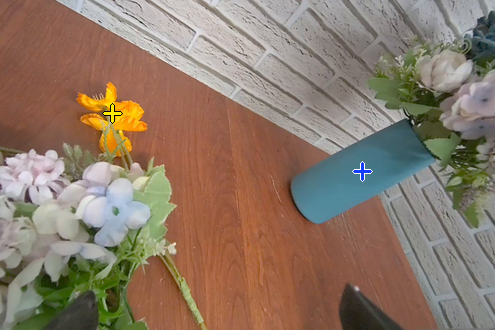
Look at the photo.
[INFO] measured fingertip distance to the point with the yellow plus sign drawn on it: 10.3 inches
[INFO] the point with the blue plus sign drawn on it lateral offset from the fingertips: right 9.0 inches
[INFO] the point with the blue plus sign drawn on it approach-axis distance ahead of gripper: 10.9 inches
